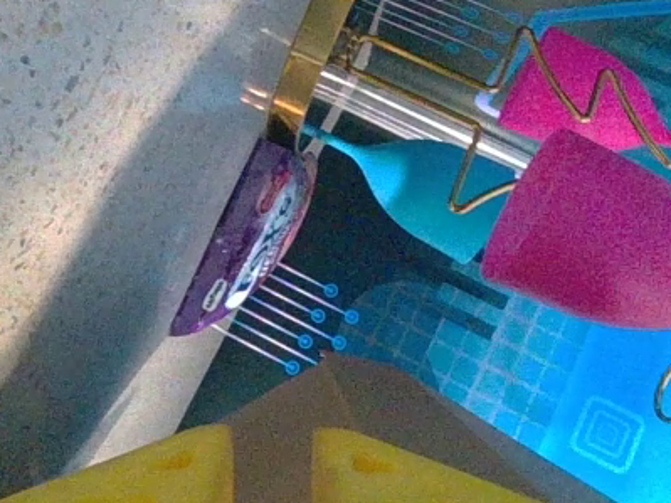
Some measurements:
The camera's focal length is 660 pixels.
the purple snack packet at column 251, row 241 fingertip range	12.7 inches
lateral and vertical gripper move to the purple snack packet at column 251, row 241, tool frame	left 0.6 inches, down 5.0 inches
